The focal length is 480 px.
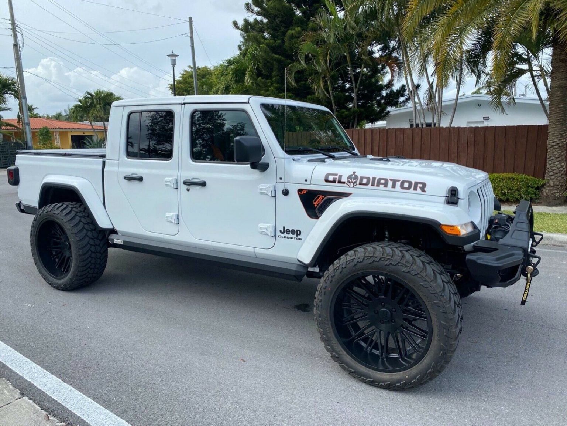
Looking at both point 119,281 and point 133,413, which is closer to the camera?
point 133,413

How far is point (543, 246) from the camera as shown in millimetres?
7570

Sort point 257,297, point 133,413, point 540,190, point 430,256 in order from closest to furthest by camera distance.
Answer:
point 133,413 → point 430,256 → point 257,297 → point 540,190

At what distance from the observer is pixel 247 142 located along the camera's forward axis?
139 inches

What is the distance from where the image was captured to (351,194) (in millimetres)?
3449

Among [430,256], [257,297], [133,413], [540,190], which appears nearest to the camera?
[133,413]

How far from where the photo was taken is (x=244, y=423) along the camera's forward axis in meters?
2.89

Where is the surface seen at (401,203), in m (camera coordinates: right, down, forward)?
(0.79, -0.07, 3.23)

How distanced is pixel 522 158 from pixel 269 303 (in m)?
10.2

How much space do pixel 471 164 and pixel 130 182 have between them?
11.1 m

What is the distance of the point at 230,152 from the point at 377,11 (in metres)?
12.7

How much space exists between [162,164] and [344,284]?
2.13 meters

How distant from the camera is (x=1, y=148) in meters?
30.2

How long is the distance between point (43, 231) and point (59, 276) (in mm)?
543

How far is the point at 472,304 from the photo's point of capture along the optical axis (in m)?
4.88

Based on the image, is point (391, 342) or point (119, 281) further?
point (119, 281)

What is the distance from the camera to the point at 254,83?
23281mm

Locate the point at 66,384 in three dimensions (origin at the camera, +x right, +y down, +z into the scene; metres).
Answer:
(-1.51, 1.19, 3.34)

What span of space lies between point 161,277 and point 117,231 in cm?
111

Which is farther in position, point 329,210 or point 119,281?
point 119,281

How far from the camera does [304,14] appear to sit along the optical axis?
22219 mm

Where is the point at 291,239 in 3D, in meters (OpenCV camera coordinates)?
(0.06, 0.20, 3.77)

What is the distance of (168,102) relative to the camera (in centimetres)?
447
